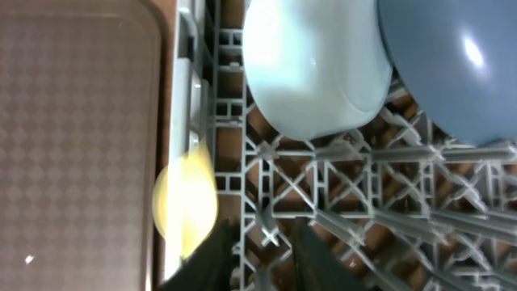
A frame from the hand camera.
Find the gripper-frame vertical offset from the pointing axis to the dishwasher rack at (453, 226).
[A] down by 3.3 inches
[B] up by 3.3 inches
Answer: A
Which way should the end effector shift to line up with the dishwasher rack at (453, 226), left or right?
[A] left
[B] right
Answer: B
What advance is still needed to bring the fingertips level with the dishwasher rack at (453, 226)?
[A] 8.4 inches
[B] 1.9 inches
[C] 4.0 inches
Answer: C
